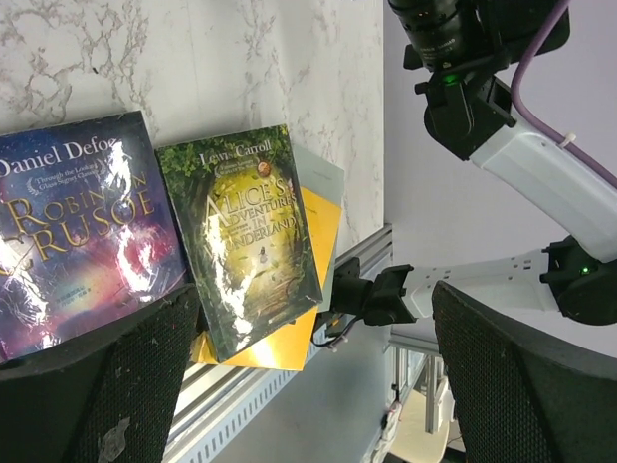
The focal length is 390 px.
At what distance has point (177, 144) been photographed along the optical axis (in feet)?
1.138

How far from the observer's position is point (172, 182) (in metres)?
0.346

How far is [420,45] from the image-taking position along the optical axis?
326 millimetres

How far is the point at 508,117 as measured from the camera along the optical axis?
332 millimetres

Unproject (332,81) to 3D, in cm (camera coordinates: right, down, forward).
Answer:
(3.9, -23.7, 61.5)

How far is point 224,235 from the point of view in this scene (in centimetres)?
38.4

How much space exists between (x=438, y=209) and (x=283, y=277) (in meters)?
0.529

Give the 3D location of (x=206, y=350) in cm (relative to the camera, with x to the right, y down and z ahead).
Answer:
(-10.4, 12.1, 39.6)

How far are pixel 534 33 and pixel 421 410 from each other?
153.9cm

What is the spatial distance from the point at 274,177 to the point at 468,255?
1.931 feet

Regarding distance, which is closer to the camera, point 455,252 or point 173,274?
point 173,274

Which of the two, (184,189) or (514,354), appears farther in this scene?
(184,189)

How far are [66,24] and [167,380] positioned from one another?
281 mm

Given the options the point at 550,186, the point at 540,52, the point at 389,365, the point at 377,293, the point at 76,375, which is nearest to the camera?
the point at 76,375

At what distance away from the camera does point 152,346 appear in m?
0.105

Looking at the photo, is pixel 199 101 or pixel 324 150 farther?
pixel 324 150

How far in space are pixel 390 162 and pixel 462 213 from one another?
190 millimetres

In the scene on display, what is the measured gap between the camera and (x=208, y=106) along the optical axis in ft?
1.304

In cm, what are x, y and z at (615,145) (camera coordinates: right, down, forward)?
(53.9, -15.0, 66.6)

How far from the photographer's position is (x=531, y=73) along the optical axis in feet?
2.291

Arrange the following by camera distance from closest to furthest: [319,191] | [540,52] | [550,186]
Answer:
[540,52] → [550,186] → [319,191]

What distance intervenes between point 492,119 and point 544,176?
0.077 metres

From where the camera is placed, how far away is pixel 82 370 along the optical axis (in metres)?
0.074
